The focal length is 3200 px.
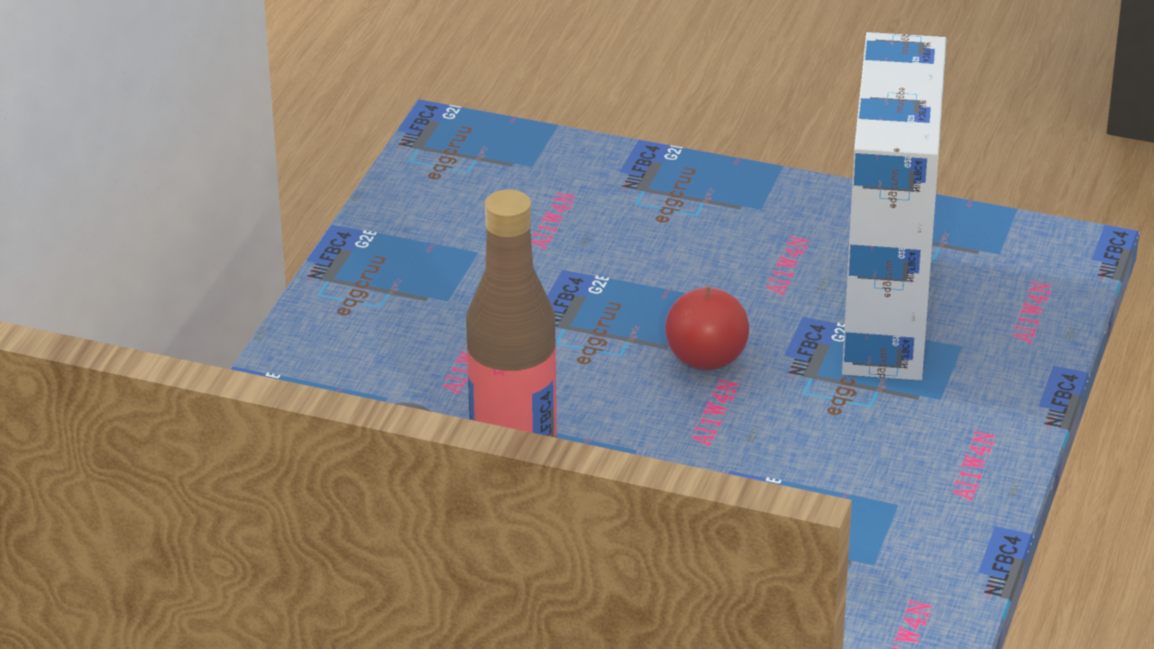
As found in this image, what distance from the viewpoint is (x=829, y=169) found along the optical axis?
164.07 inches

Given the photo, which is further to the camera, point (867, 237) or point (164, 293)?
point (164, 293)

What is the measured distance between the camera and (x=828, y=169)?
13.678 feet

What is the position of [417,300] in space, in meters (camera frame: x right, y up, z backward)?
(-0.119, 0.018, -2.393)

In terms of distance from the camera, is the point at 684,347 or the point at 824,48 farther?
the point at 824,48

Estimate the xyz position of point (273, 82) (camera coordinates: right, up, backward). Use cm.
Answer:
(-41.2, 32.9, -434.5)

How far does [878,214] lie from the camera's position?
7.309ft

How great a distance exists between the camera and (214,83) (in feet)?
8.383

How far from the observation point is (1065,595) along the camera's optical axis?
3.503 meters

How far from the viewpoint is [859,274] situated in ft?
7.417

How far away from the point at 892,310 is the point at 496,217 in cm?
34.4

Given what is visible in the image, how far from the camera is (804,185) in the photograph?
251.1cm

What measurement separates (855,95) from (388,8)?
2.233 feet

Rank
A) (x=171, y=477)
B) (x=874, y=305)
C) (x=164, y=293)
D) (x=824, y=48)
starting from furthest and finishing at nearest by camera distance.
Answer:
1. (x=824, y=48)
2. (x=164, y=293)
3. (x=874, y=305)
4. (x=171, y=477)

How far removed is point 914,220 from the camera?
222.7 centimetres

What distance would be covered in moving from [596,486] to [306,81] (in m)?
2.979

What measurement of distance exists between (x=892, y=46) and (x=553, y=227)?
32.1 centimetres
